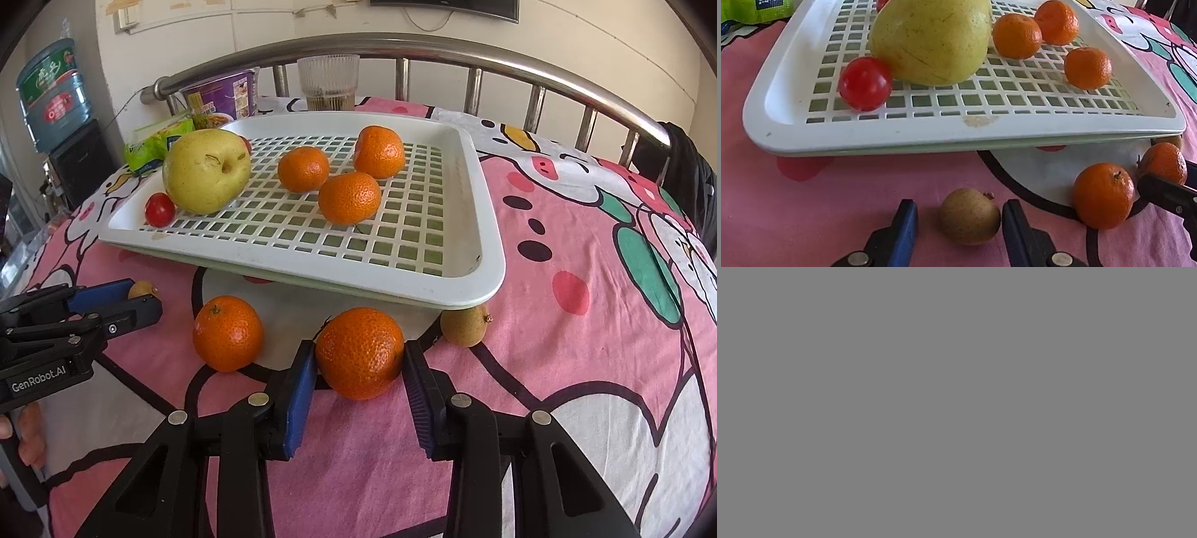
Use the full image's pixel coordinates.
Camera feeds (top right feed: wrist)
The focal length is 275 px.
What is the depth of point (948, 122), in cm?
12.0
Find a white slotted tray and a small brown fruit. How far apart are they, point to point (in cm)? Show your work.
White slotted tray: pixel (892, 137), depth ≈ 11.0 cm
Small brown fruit: pixel (968, 215), depth ≈ 11.2 cm
Gap in the image plane ≈ 4.6 cm
Depth gap = 11.2 − 11.0 = 0.2 cm
Straight-line distance = √(gap in the image plane² + depth gap²) = √(4.6² + 0.2²) = 4.6 cm
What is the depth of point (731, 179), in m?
0.11
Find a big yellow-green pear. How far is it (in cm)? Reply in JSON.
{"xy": [931, 30], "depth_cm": 12.7}
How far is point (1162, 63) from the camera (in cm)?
34.9
